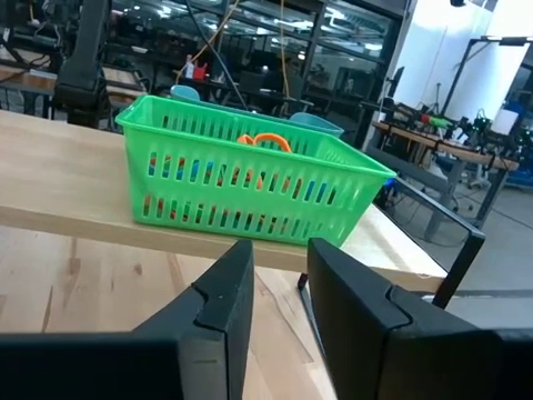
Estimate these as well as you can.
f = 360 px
how much left or right till im lined up with the wooden board @ x=4, y=168
Give it in inches.
6.8 inches to the left
How far from the tips of my gripper is the green basket @ x=214, y=185 in inches?
~3.7 inches
depth of the wooden board @ x=4, y=168
Give it in inches.
~9.3 inches
